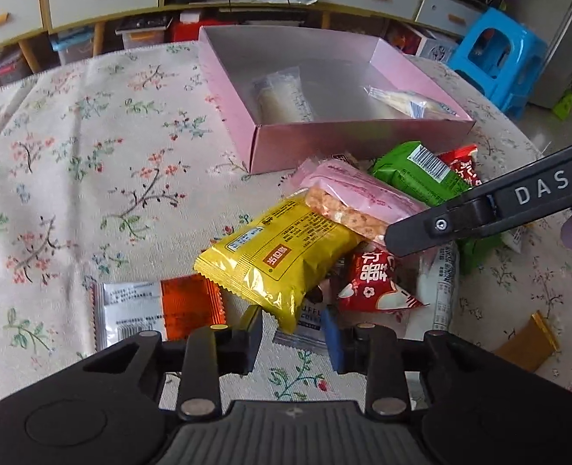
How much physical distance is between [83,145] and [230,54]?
0.20 m

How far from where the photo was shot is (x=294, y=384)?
15.9 cm

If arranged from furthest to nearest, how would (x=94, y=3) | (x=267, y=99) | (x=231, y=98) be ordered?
1. (x=94, y=3)
2. (x=267, y=99)
3. (x=231, y=98)

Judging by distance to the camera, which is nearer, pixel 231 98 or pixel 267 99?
pixel 231 98

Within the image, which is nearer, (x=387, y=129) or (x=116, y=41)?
(x=387, y=129)

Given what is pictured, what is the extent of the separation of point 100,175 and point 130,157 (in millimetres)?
28

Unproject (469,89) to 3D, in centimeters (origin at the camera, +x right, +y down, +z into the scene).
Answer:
(31.7, -25.0, 45.9)

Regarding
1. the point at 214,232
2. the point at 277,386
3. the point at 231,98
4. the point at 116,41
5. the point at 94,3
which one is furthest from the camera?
the point at 116,41

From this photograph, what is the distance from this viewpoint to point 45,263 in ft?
0.54

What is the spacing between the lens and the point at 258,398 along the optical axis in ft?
0.50

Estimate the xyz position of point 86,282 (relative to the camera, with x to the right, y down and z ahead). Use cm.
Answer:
(-12.0, 2.9, 16.7)

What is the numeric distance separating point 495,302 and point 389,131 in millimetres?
165

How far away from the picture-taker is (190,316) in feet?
0.54

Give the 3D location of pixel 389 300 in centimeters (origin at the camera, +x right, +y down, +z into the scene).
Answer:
(5.3, 3.5, 15.8)

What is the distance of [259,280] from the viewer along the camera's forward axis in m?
0.15

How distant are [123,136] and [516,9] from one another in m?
1.91

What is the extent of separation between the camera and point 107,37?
32.63 inches

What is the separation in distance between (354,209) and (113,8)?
41.10 inches

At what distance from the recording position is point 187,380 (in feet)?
0.22

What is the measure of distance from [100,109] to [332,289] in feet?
0.86

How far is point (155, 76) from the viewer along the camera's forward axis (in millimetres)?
299

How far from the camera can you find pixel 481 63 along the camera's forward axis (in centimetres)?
128.6

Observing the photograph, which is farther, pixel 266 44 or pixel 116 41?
pixel 116 41
